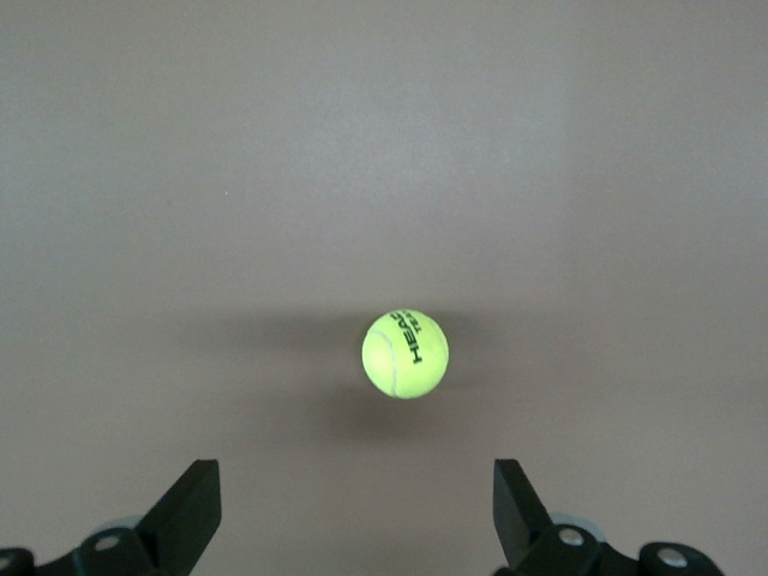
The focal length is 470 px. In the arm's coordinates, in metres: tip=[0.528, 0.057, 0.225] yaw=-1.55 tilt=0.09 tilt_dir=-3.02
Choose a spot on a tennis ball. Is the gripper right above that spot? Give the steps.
Tennis ball: pixel (403, 345)
Where the gripper would land: (371, 335)
Gap right in the picture ~ 0.023 m
Gap up in the picture ~ -0.003 m
Picture right, in the arm's axes = (cos(yaw), sin(yaw)) = (cos(-1.55), sin(-1.55)) = (0.021, -1.000)
Picture up, in the arm's axes = (-sin(yaw), cos(yaw)) = (1.000, 0.021)
Move = gap right * picture right + gap up * picture up = 0.023 * (0.021, -1.000) + (-0.003) * (1.000, 0.021) = (-0.003, -0.023) m
Target = tip + move = (0.528, 0.057) + (-0.003, -0.023) = (0.525, 0.034) m
Distance to move = sqrt((-0.003)**2 + (-0.023)**2) = 0.023 m
Lined up (within 0.02 m)? 0.023 >= 0.02, so no
